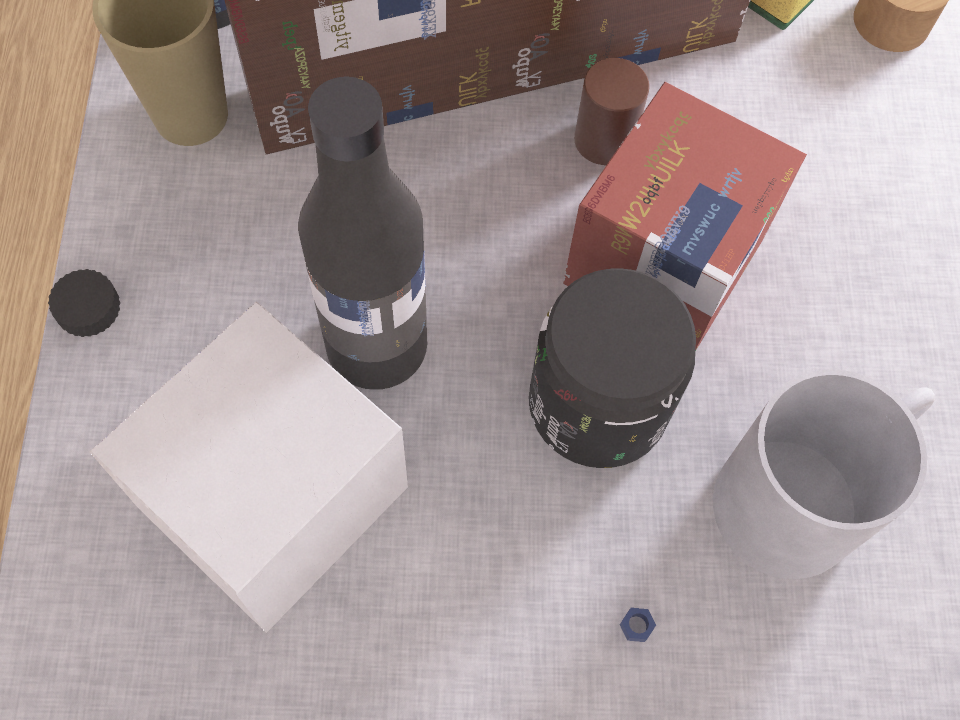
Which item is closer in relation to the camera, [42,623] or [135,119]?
[42,623]

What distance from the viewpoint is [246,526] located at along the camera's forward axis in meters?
0.53

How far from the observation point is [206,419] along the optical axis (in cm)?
55.2

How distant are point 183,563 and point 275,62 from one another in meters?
0.28

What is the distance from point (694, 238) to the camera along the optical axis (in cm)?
60.4

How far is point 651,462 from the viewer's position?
0.65m

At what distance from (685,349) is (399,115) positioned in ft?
0.88

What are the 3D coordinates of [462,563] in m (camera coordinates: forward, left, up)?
(0.625, 0.010, -0.111)

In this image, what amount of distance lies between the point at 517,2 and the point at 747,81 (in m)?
0.18

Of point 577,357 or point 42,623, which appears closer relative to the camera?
point 577,357

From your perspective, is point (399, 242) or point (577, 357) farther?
point (577, 357)

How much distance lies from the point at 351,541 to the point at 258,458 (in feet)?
0.32

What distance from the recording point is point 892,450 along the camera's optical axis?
0.58 m

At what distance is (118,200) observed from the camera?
0.71 m

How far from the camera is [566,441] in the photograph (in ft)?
2.04

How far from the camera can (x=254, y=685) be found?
0.60 meters

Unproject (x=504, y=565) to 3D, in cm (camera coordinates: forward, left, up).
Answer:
(62.5, -1.3, -11.2)
